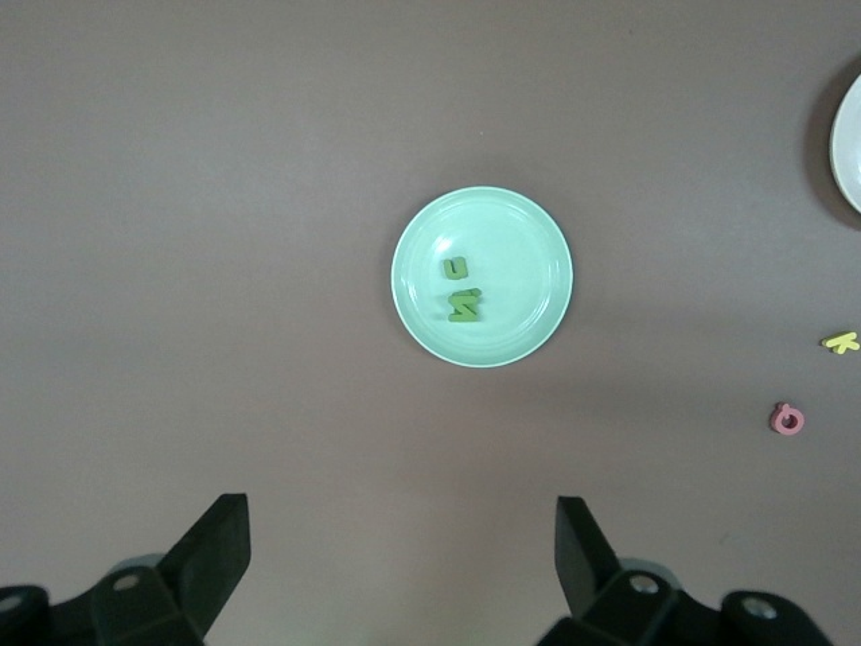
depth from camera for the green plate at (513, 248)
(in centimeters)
roughly 59.1 cm
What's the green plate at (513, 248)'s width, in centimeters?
roughly 20.0 cm
